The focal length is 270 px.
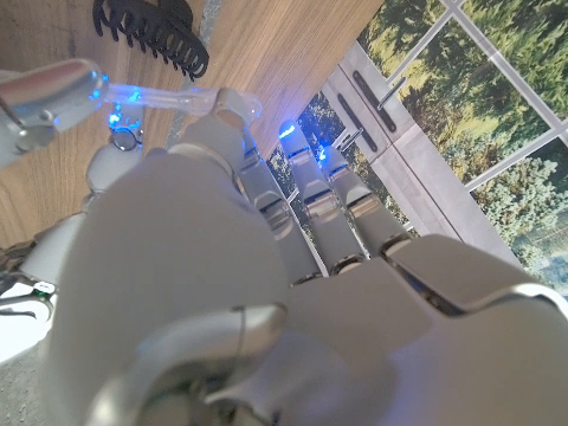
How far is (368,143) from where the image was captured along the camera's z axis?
47.2 centimetres

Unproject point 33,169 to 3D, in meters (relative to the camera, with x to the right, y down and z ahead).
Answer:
(-0.318, -0.050, 0.360)

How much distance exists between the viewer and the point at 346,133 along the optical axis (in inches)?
19.77

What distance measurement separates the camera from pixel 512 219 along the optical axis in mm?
342

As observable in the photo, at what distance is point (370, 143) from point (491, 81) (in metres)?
0.18

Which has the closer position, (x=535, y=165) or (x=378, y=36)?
(x=535, y=165)

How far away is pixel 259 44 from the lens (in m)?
0.36

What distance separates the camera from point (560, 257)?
1.030 ft

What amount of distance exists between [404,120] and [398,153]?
0.160 ft

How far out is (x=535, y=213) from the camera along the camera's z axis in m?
0.32

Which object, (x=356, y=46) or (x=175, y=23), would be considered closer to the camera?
(x=175, y=23)

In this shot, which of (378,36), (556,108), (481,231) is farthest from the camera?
(378,36)

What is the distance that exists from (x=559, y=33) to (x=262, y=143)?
18.60 inches

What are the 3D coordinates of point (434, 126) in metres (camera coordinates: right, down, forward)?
(0.229, -0.121, 0.391)

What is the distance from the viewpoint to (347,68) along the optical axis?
0.47m

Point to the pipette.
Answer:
(182, 101)

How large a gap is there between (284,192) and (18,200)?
17.99 inches

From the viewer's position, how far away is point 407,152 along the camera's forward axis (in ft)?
1.39
